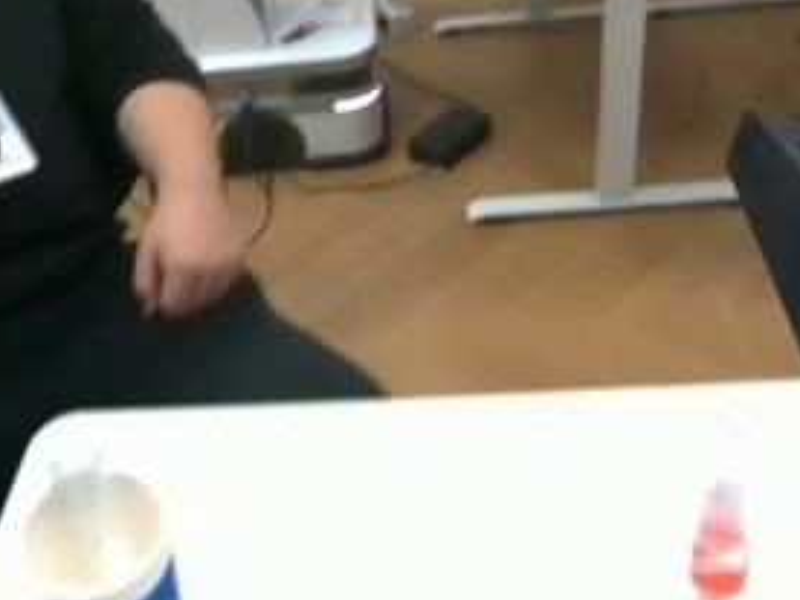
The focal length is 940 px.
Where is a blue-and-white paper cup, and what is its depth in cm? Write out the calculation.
Position in the image: (102, 560)
Edges: (39, 578), (170, 552)
Size in the image = sqrt((170 - 39)**2 + (578 - 552)**2) = 134 px
Real size ~ 6.3 cm
Depth = focal length * real size / size in the image = 940 * 6.3 / 134 = 44.2 cm
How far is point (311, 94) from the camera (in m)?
2.171
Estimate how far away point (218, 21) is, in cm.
213.0
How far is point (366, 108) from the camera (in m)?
2.137
